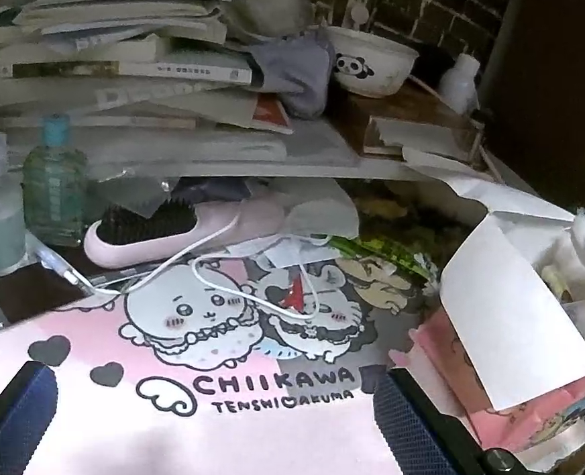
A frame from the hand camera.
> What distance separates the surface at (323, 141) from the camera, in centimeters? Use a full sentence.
From the lens, the surface at (323, 141) is about 41.2 cm away.
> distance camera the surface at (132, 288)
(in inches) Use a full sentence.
The z-distance from the camera to the surface at (132, 288) is 11.7 in.
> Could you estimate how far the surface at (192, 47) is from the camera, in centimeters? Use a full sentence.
In camera coordinates, the surface at (192, 47) has a depth of 38.3 cm.
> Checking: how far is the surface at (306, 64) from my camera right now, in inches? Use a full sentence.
The surface at (306, 64) appears at a camera distance of 16.0 in.
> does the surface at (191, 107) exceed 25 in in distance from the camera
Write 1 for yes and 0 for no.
0
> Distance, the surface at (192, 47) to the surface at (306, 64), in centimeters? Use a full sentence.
The direct distance between the surface at (192, 47) and the surface at (306, 64) works out to 11.9 cm.
